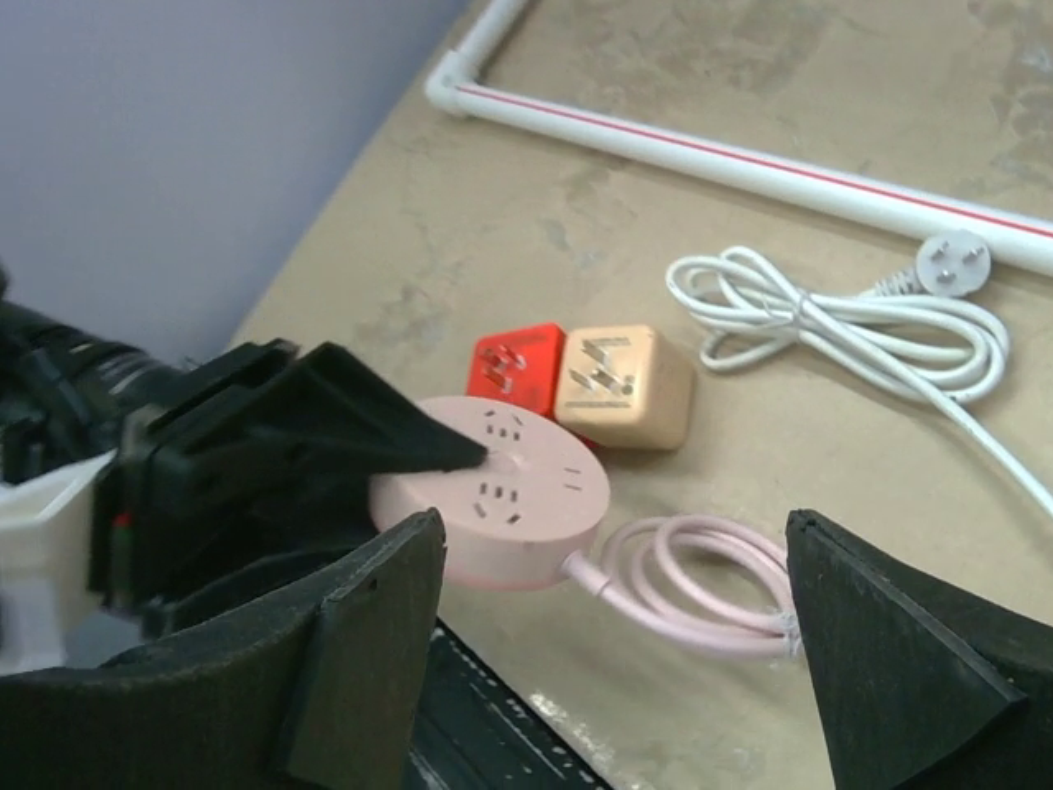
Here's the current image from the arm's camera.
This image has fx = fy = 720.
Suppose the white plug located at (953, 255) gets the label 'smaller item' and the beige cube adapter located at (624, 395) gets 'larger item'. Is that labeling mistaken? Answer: no
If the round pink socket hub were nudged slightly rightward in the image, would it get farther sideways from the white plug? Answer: no
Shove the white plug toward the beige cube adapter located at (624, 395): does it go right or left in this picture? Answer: left
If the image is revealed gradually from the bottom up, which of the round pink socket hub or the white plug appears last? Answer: the white plug
